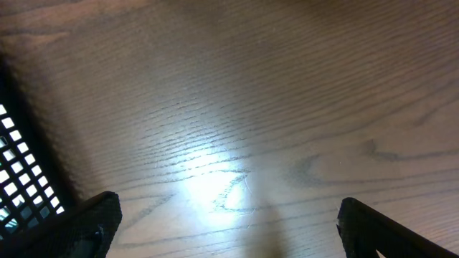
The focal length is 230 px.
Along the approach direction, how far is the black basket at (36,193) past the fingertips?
About 9.5cm.
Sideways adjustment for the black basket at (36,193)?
Best guess: 17.6cm left.
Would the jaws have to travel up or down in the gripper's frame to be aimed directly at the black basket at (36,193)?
You'd move down.
